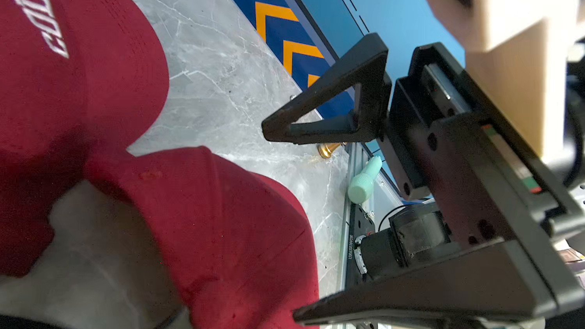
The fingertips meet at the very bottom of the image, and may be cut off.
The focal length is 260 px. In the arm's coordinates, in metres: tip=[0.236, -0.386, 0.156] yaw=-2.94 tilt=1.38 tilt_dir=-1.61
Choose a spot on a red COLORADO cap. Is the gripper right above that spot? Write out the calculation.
Red COLORADO cap: at (64, 81)
Going straight down, the gripper lands at: (323, 319)
Offset right in the picture ~ -0.117 m
Offset up in the picture ~ 0.102 m
Picture right, in the arm's axes = (cos(yaw), sin(yaw)) = (cos(-2.94), sin(-2.94)) = (-0.980, -0.200)
Picture up, in the arm's axes = (-sin(yaw), cos(yaw)) = (0.200, -0.980)
Move = offset right * picture right + offset up * picture up = -0.117 * (-0.980, -0.200) + 0.102 * (0.200, -0.980) = (0.135, -0.077) m
Target = tip + move = (0.236, -0.386) + (0.135, -0.077) = (0.371, -0.463) m
Distance to move = sqrt(0.135**2 + (-0.077)**2) = 0.155 m
Lined up (within 0.02 m)? 0.155 >= 0.02, so no
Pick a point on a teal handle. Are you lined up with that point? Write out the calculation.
Teal handle: at (363, 181)
Going straight down, the gripper lands at: (323, 319)
Offset right in the picture ~ 0.239 m
Offset up in the picture ~ 0.298 m
Picture right, in the arm's axes = (cos(yaw), sin(yaw)) = (cos(-2.94), sin(-2.94)) = (-0.980, -0.200)
Picture up, in the arm's axes = (-sin(yaw), cos(yaw)) = (0.200, -0.980)
Move = offset right * picture right + offset up * picture up = 0.239 * (-0.980, -0.200) + 0.298 * (0.200, -0.980) = (-0.175, -0.340) m
Target = tip + move = (0.236, -0.386) + (-0.175, -0.340) = (0.061, -0.726) m
Distance to move = sqrt((-0.175)**2 + (-0.340)**2) = 0.382 m
Lined up (within 0.02 m)? 0.382 >= 0.02, so no
